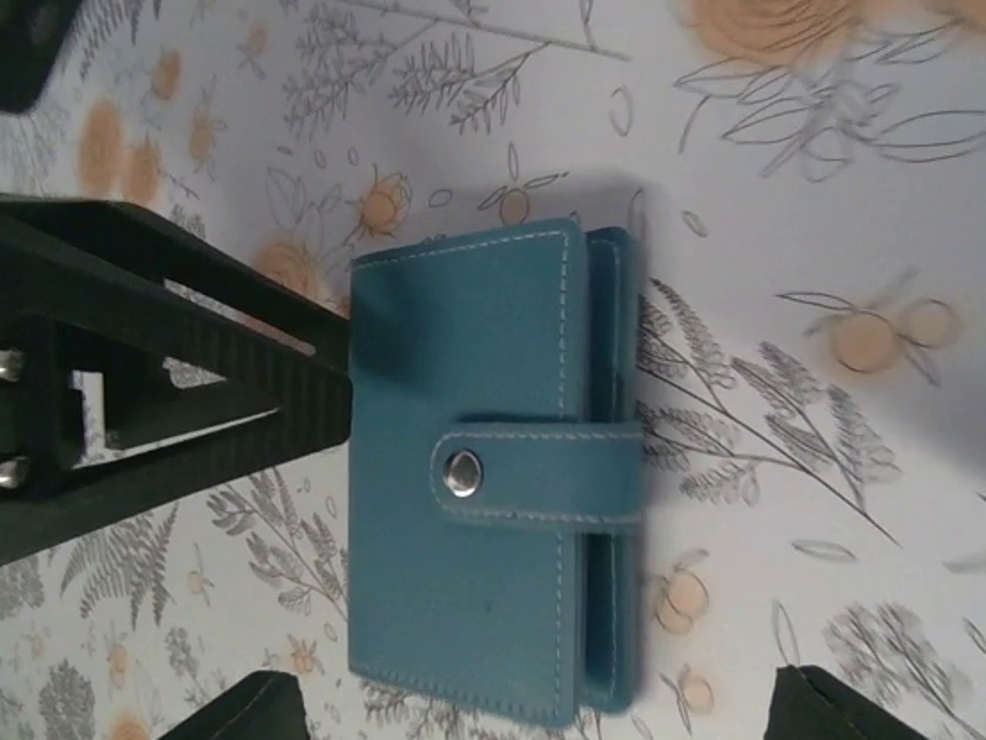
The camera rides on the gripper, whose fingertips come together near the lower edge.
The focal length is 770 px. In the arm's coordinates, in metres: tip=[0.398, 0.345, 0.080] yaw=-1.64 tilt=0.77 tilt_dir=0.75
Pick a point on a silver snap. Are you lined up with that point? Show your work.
Silver snap: pixel (461, 474)
Going straight down, the gripper lands at: (753, 623)
Error right in the image ≈ -0.053 m
Error up in the image ≈ 0.030 m
Image right, in the arm's axes = (cos(yaw), sin(yaw)) = (cos(-1.64), sin(-1.64)) = (-0.069, -0.998)
Image up, in the arm's axes = (-sin(yaw), cos(yaw)) = (0.998, -0.069)
Move = error right * image right + error up * image up = -0.053 * (-0.069, -0.998) + 0.030 * (0.998, -0.069) = (0.034, 0.051) m
Target = tip + move = (0.398, 0.345) + (0.034, 0.051) = (0.432, 0.396) m
Length of the move = sqrt(0.034^2 + 0.051^2) = 0.061 m
Lined up (within 0.02 m)? 0.061 >= 0.02, so no
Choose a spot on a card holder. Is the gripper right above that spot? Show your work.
Card holder: pixel (497, 433)
Going straight down, the gripper lands at: (753, 623)
Error right in the image ≈ -0.045 m
Error up in the image ≈ 0.038 m
Image right, in the arm's axes = (cos(yaw), sin(yaw)) = (cos(-1.64), sin(-1.64)) = (-0.069, -0.998)
Image up, in the arm's axes = (-sin(yaw), cos(yaw)) = (0.998, -0.069)
Move = error right * image right + error up * image up = -0.045 * (-0.069, -0.998) + 0.038 * (0.998, -0.069) = (0.041, 0.042) m
Target = tip + move = (0.398, 0.345) + (0.041, 0.042) = (0.439, 0.387) m
Length of the move = sqrt(0.041^2 + 0.042^2) = 0.059 m
Lined up (within 0.02 m)? 0.059 >= 0.02, so no
